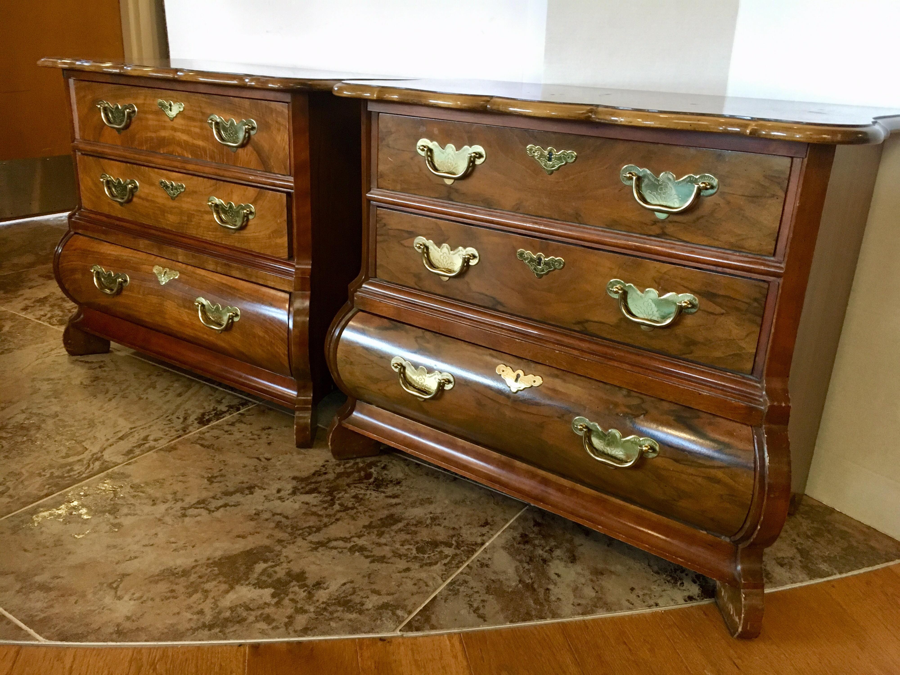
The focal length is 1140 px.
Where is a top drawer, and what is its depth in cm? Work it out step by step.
Location: (593, 179)
Opposite edges: (381, 150), (780, 208)
Span in pixels = √((780 - 381)² + (208 - 150)²) = 403 px
Real span ≈ 43.0 cm
Distance = focal length · real span / span in pixels = 1140 · 43.0 / 403 = 121.6 cm
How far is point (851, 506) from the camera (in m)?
1.45
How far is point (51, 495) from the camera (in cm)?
143.2
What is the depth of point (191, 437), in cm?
159.2
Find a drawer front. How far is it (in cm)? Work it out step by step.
Location: (549, 417)
Opposite edges: (340, 345), (751, 489)
Span in pixels = √((751 - 340)² + (489 - 345)²) = 435 px
Real span ≈ 48.9 cm
Distance = focal length · real span / span in pixels = 1140 · 48.9 / 435 = 128.2 cm
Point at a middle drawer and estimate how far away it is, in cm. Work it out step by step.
Location: (578, 287)
Opposite edges: (378, 241), (759, 330)
Span in pixels = √((759 - 378)² + (330 - 241)²) = 391 px
Real span ≈ 43.1 cm
Distance = focal length · real span / span in pixels = 1140 · 43.1 / 391 = 125.7 cm
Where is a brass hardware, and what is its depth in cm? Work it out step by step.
Location: (667, 189)
Opposite edges: (622, 181), (715, 193)
Span in pixels = √((715 - 622)² + (193 - 181)²) = 94 px
Real span ≈ 9.6 cm
Distance = focal length · real span / span in pixels = 1140 · 9.6 / 94 = 116.4 cm
